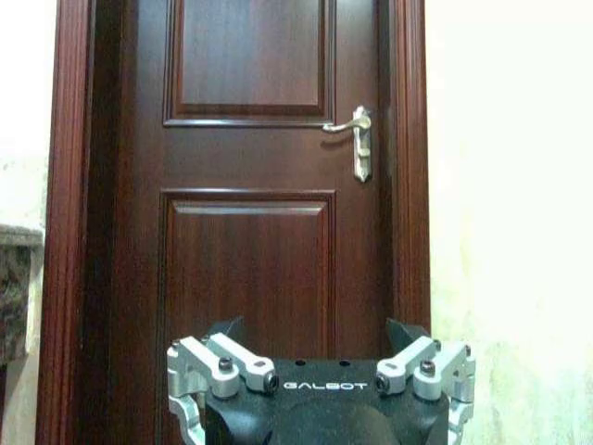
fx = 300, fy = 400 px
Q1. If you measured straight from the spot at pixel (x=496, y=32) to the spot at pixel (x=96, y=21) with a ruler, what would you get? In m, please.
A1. 0.907 m

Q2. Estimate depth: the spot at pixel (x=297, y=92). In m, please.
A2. 0.772 m

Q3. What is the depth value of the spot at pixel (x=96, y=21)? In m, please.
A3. 0.677 m

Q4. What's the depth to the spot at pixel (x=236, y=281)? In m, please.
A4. 0.739 m

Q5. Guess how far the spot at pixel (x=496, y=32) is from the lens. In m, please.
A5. 0.689 m

